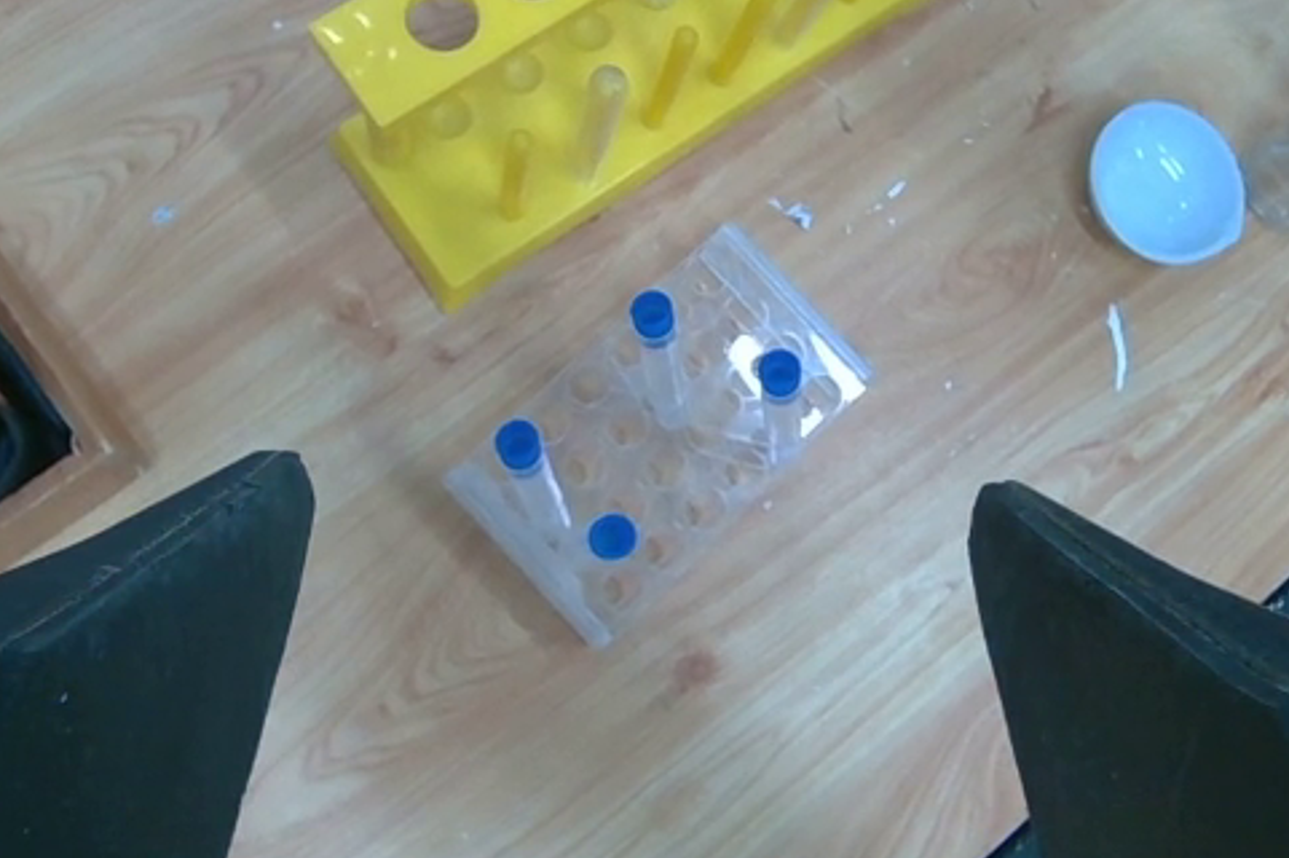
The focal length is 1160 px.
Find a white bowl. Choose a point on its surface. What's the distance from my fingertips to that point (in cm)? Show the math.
Where the fingertips would meet: at (633, 491), depth: about 14.9 cm
White bowl: at (1167, 172), depth: about 45.1 cm
Ahead = object depth - fingertip depth = 45.1 - 14.9 = 30.2 cm
Right of the fingertips: about 20.7 cm
Down from the fingertips: about -8.7 cm
Distance = sqrt(ahead^2 + right^2 + down^2) = sqrt(30.2^2 + 20.7^2 + (-8.7)^2) = 37.6 cm
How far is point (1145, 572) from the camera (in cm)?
10.8
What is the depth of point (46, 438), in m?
0.34
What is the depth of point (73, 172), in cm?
40.7
